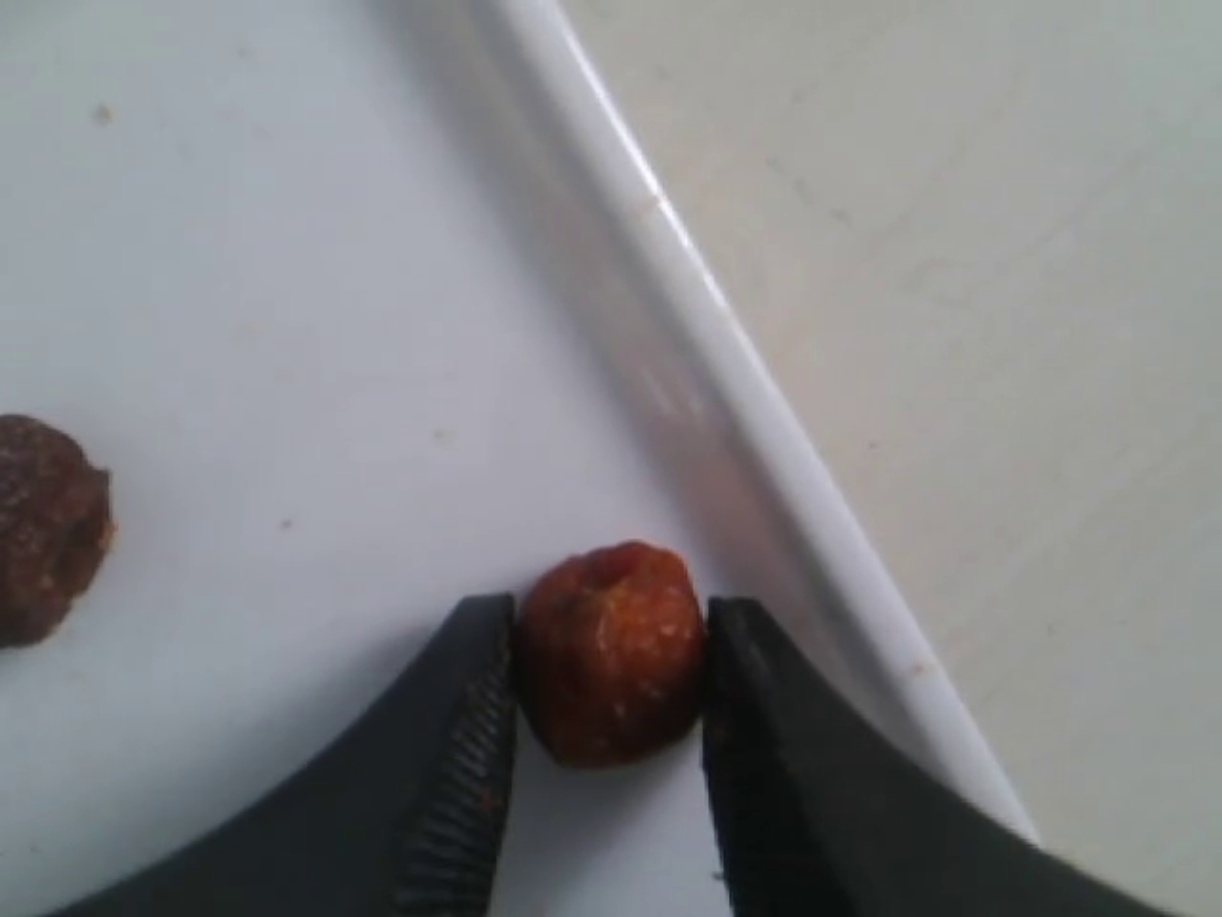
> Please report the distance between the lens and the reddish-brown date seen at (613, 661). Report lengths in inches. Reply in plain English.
The distance from the camera to the reddish-brown date seen at (613, 661) is 4.0 in.
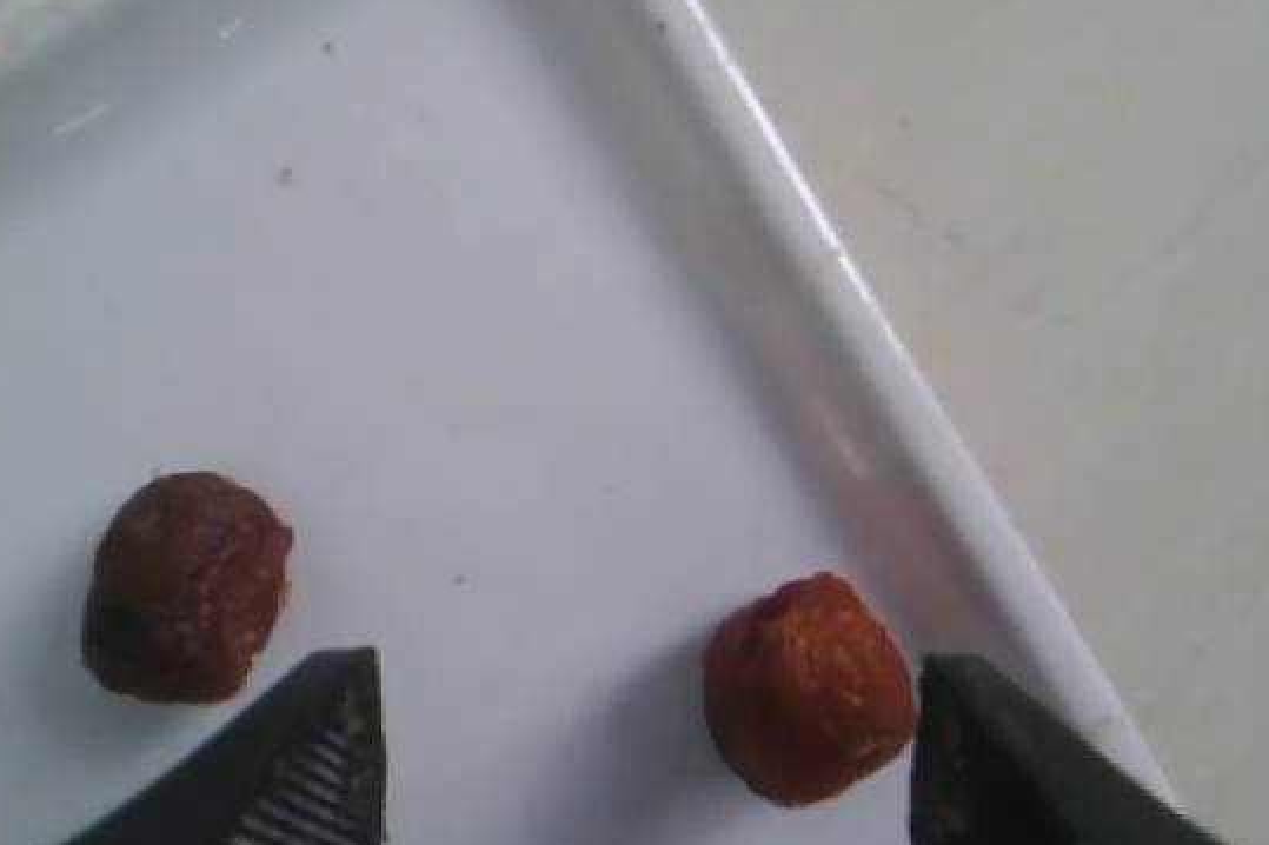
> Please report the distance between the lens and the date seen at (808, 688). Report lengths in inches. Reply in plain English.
The distance from the camera to the date seen at (808, 688) is 5.1 in.
